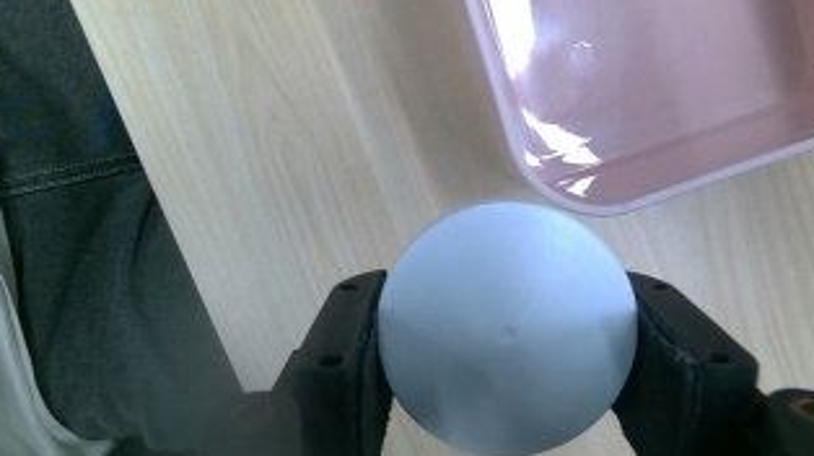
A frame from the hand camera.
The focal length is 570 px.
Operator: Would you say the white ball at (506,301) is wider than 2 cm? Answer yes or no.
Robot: Yes.
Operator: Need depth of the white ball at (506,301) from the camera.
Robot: 8.6 cm.
